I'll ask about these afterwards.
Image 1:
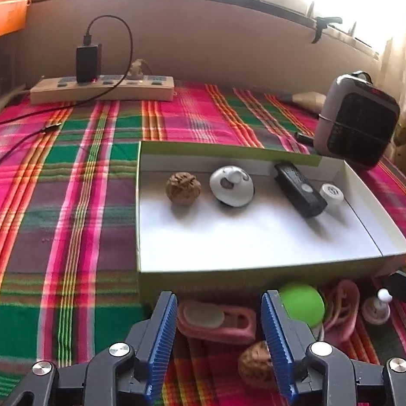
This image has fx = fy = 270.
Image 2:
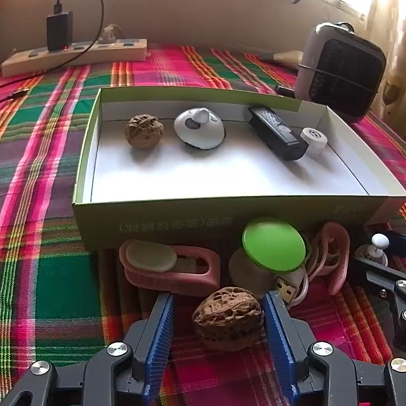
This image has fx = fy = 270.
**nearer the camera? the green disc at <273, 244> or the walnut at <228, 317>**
the walnut

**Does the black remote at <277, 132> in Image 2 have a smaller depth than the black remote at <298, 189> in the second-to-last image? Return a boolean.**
true

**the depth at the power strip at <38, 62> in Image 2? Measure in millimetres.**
285 millimetres

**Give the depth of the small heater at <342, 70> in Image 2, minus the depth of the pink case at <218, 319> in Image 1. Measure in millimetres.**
133 millimetres

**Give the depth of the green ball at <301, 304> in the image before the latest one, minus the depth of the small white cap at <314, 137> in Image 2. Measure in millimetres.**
-82 millimetres

